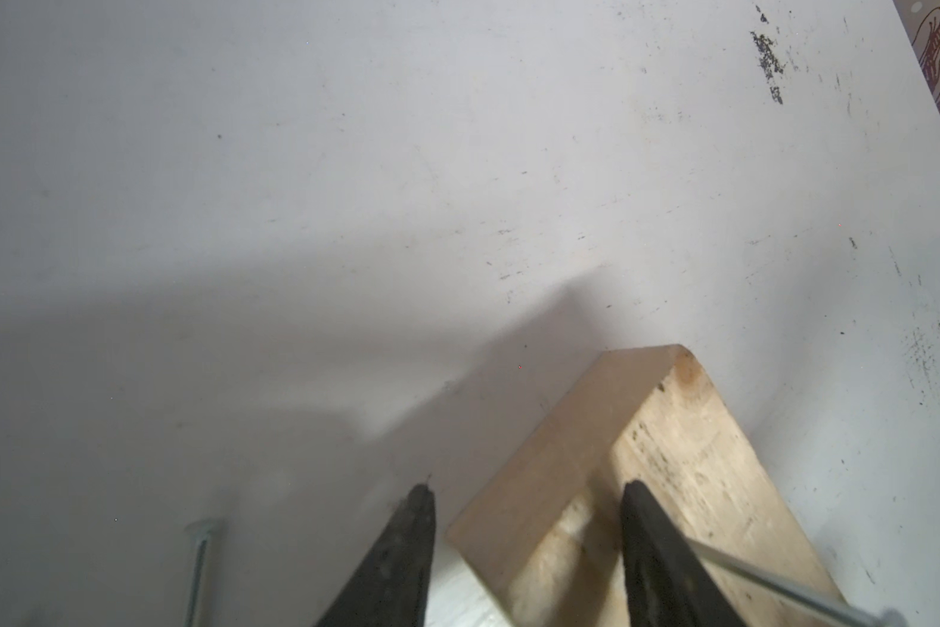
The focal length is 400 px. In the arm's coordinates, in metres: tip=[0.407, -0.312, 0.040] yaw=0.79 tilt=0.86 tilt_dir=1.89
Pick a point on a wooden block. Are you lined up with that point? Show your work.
Wooden block: at (643, 421)
Where the gripper would land, going straight down: (521, 499)
Error right in the image ≈ 0.030 m
Error up in the image ≈ 0.016 m
Image right, in the arm's axes = (cos(yaw), sin(yaw)) = (cos(0.79), sin(0.79)) = (0.704, 0.710)
Image up, in the arm's axes = (-sin(yaw), cos(yaw)) = (-0.710, 0.704)
Move = error right · image right + error up · image up = 0.030 · (0.704, 0.710) + 0.016 · (-0.710, 0.704) = (0.010, 0.033) m
Target = tip + move = (0.407, -0.312) + (0.010, 0.033) = (0.417, -0.279) m
Length of the move = √(0.010² + 0.033²) = 0.034 m
Lined up (within 0.02 m)? 0.034 ≥ 0.02, so no
